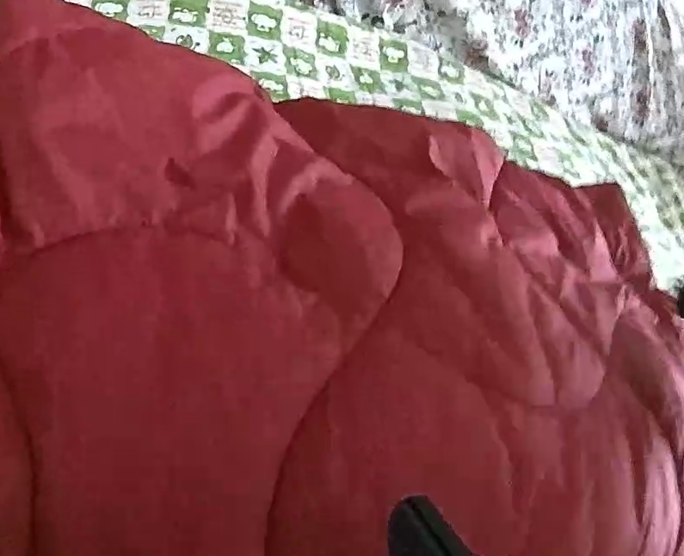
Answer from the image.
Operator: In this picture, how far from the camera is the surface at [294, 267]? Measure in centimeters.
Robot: Approx. 18.3 cm
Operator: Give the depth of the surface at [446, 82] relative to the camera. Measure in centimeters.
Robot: Approx. 62.1 cm
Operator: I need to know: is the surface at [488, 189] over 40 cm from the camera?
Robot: No
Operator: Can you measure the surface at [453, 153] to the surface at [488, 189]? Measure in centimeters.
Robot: Approx. 2.7 cm
